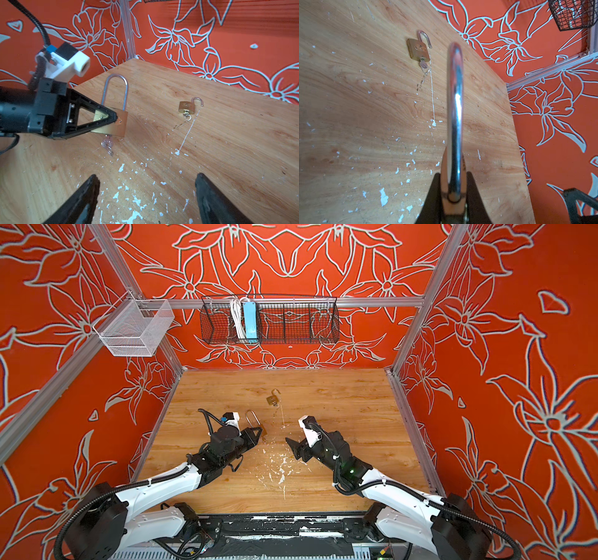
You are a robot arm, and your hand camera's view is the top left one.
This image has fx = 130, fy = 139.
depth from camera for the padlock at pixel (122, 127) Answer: 22.5 centimetres
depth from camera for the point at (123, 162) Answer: 31.3 centimetres
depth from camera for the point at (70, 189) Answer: 27.8 centimetres
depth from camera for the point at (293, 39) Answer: 35.3 centimetres
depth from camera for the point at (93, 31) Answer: 61.8 centimetres
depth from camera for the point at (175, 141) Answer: 34.1 centimetres
